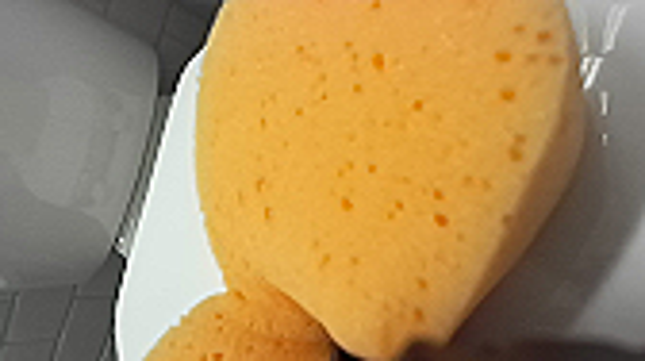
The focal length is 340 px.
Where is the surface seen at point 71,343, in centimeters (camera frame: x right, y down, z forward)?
(-43.7, 28.9, 60.0)

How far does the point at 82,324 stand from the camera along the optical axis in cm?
60.4

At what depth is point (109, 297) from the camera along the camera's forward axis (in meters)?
0.623

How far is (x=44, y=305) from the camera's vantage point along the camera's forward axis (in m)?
0.554

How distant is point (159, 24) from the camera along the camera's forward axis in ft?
1.910

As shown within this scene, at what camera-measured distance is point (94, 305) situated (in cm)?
60.8

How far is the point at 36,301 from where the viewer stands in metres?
0.546

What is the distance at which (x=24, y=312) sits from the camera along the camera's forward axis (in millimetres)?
540

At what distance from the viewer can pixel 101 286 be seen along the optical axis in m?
0.607

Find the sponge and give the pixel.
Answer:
(385,163)
